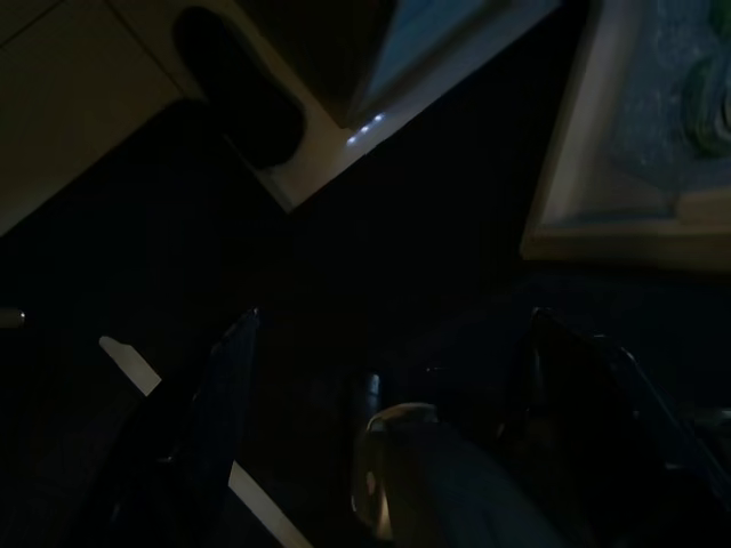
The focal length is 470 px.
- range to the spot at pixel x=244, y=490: 62 cm
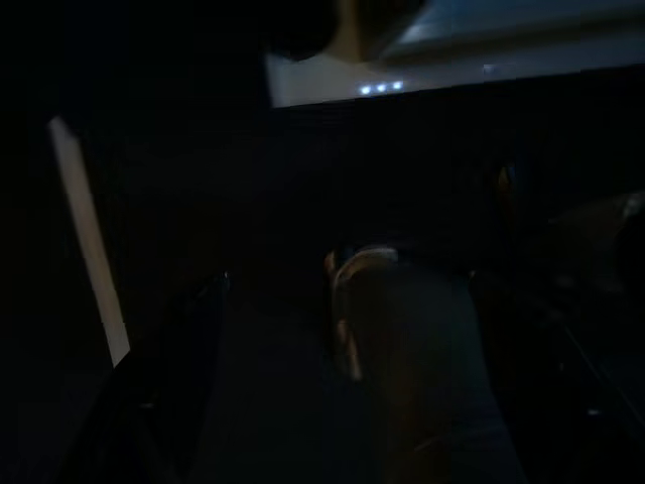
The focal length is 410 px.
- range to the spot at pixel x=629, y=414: 7 cm
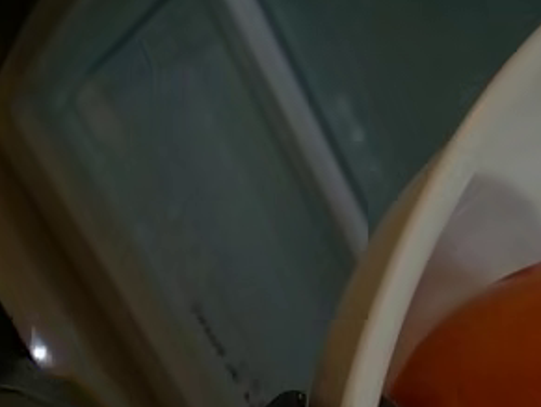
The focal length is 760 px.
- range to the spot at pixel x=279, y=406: 9 cm
